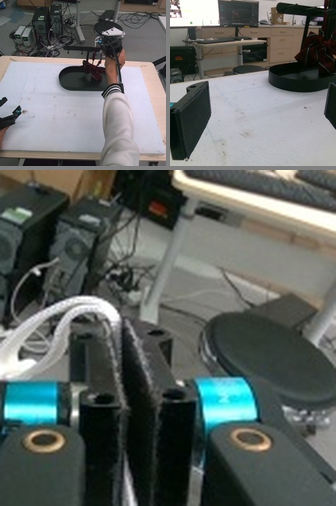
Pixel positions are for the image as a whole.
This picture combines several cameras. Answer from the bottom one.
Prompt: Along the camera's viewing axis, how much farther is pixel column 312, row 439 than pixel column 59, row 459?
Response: 1.65 meters

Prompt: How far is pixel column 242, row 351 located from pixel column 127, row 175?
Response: 1.88 meters

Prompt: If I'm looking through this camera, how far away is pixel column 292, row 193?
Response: 1.33 meters

